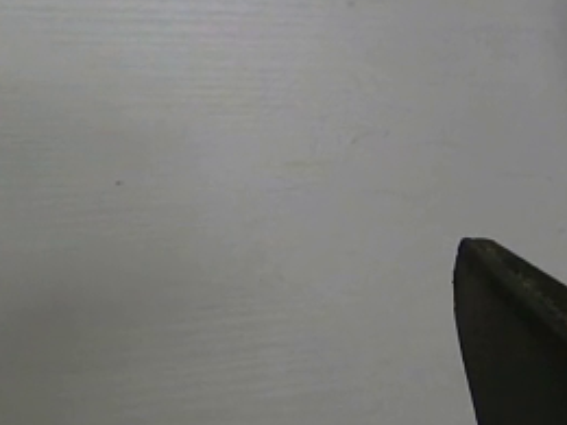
[request] Which is the more distant of the point at column 203, row 345 and the point at column 478, row 375?
[reply] the point at column 203, row 345
[request] Distance of the point at column 391, row 125 from camera < 80 centimetres? True or false?
[reply] true
[request] The point at column 162, row 31 is how far from the camera (centimeters)?
[reply] 32.3 centimetres
[request] What's the distance to the point at column 118, row 380 from the camera position (centimeters)?
[reply] 34.1 centimetres
[request] The point at column 391, row 125 is how far from the point at column 190, row 354 (centimeters)?
[reply] 12.4 centimetres
[request] please estimate depth for the point at column 190, row 354
Use centimeters.
[reply] 34.8 centimetres
[request] Checking: how far is the point at column 31, row 175 from my camera right now (centimeters)?
[reply] 31.9 centimetres
